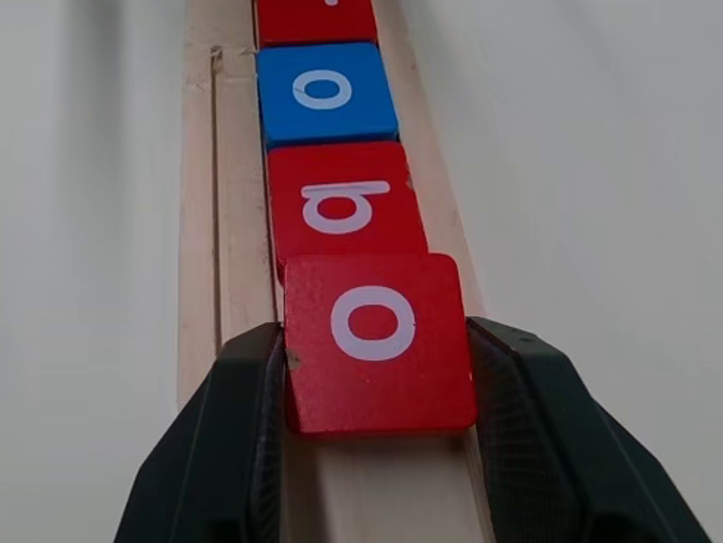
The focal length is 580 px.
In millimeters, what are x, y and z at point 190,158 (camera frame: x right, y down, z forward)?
(-40, -27, 135)

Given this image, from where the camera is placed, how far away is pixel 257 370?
78 millimetres

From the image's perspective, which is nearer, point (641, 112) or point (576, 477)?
point (576, 477)

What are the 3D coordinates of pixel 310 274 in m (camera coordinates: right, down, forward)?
(-0.009, 0.001, 0.099)

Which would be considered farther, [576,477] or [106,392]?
[106,392]

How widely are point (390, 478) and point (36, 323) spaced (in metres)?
0.079

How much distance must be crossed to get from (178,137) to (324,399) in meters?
0.086

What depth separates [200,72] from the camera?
148mm

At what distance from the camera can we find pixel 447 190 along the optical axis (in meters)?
0.139

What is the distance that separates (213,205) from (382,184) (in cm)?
3.8

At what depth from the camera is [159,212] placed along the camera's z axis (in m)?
0.132

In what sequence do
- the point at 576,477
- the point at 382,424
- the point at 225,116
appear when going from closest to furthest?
the point at 576,477, the point at 382,424, the point at 225,116

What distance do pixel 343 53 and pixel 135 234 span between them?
6.8 cm

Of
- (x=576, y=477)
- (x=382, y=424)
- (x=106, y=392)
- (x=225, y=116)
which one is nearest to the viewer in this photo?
(x=576, y=477)

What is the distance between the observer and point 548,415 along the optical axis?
0.228 ft

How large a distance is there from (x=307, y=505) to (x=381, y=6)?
13.5 centimetres

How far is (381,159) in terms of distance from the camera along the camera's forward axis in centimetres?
13.2

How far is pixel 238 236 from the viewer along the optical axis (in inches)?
4.94

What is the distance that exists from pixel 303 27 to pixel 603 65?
0.087 meters

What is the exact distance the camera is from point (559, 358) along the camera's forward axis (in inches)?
3.09

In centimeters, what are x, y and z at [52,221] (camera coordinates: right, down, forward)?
(-7.1, -1.2, 12.8)

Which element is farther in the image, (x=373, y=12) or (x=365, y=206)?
(x=373, y=12)

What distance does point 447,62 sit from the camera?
0.543 feet
